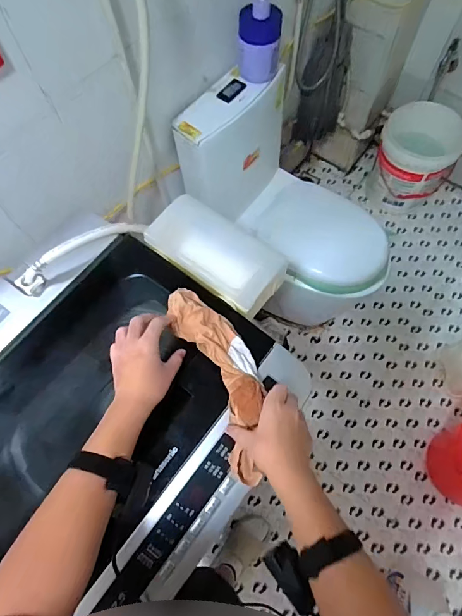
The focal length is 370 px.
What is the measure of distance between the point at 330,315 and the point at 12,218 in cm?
116.3

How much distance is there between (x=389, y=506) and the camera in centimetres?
122.1

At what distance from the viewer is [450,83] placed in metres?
1.545

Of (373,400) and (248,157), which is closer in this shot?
(248,157)

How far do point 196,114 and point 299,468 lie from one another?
937 mm

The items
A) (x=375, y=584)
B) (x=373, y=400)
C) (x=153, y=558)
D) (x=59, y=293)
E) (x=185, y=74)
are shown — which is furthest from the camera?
(x=373, y=400)

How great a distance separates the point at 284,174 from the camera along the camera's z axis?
1376mm

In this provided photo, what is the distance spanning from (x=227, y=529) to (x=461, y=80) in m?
1.893

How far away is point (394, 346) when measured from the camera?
58.89 inches

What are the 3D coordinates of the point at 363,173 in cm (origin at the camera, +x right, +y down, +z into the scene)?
(64.5, -64.2, 185.9)

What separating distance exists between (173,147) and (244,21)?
33.0cm

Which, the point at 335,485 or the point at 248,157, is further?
the point at 335,485

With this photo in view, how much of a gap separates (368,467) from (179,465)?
995 millimetres

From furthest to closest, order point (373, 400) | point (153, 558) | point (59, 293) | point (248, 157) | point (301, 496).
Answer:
point (373, 400), point (248, 157), point (59, 293), point (153, 558), point (301, 496)

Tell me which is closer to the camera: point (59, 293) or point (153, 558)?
point (153, 558)

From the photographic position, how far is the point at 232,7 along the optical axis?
966mm

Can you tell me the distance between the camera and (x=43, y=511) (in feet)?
1.141

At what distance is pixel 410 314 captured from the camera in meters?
1.558

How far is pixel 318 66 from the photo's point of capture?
1.407 metres

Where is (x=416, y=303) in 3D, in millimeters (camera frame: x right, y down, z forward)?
(787, -10, 1575)

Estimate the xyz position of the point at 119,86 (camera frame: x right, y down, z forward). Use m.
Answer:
(-0.236, -0.460, 0.816)

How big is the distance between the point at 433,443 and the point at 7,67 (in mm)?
1574

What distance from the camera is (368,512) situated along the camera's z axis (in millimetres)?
1207
